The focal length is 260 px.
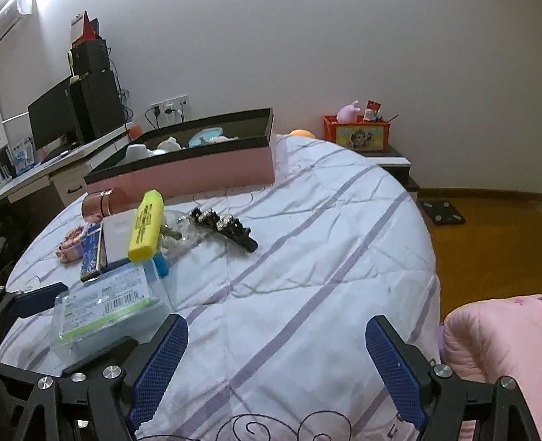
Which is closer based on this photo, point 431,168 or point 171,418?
point 171,418

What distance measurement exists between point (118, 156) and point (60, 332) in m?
0.368

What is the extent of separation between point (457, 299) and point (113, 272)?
1.186 m

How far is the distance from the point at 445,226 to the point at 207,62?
5.307 ft

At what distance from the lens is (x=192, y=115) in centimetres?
136.6

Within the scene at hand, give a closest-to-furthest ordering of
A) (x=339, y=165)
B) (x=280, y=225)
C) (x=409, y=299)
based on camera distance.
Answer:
(x=409, y=299)
(x=280, y=225)
(x=339, y=165)

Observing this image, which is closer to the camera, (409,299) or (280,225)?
(409,299)

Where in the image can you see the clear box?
[106, 307]

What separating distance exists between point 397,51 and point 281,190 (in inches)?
55.97

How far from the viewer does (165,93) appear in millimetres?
1285

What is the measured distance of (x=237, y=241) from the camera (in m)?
0.209

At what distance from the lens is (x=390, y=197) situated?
0.250m

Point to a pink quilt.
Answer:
(534, 362)

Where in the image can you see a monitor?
(52, 116)

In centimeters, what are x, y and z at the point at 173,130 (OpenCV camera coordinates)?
(-19.9, -19.0, 49.3)

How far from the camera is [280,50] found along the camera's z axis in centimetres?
116.9

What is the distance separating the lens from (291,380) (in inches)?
4.38

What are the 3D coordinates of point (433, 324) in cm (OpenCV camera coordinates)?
(10.7, 6.6, 13.8)

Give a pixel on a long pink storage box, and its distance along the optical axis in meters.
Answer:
(187, 170), 0.305 meters

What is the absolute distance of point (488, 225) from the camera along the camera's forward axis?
125.2 centimetres

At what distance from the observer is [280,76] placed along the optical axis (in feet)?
4.094
